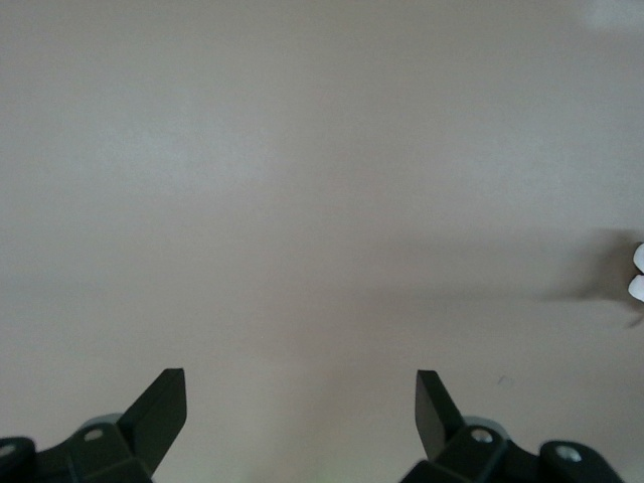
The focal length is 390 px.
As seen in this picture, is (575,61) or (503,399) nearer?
(575,61)

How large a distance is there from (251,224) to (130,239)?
0.634ft

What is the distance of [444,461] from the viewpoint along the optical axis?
95 mm

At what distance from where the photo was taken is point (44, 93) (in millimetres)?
581

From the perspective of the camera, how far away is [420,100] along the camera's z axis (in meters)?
0.595

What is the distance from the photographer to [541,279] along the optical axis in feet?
2.098

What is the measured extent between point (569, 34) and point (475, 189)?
0.878 ft

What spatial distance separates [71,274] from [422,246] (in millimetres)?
564

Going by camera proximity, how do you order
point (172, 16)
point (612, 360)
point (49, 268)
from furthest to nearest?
point (612, 360) > point (49, 268) > point (172, 16)

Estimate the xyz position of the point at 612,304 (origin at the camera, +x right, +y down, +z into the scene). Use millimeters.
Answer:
(482, 98, 648)

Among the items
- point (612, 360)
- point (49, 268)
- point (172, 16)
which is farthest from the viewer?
point (612, 360)

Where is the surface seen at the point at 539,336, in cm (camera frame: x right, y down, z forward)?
(36.3, 15.3, 65.4)

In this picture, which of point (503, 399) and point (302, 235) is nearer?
point (302, 235)

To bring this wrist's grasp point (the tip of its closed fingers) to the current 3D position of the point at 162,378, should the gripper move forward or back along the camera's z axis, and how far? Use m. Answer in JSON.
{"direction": "back", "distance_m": 0.022}

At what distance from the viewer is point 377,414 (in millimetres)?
667

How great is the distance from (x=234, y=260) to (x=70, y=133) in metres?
0.314

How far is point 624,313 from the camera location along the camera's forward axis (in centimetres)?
65.1

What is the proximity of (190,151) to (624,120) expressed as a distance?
0.678m

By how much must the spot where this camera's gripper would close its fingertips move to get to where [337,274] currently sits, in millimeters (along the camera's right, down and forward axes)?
(30, -17, 467)

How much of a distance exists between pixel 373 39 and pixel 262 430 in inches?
25.86

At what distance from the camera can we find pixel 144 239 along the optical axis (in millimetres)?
616

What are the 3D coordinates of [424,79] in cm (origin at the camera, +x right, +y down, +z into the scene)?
(15.1, -25.3, 59.1)

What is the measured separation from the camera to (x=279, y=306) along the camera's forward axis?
0.636 meters

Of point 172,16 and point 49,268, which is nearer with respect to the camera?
point 172,16

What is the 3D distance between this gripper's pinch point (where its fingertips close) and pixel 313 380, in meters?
0.519

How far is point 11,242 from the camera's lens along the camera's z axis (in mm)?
611

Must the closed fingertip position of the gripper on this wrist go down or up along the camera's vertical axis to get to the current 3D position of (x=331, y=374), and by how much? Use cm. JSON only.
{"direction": "down", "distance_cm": 15.5}
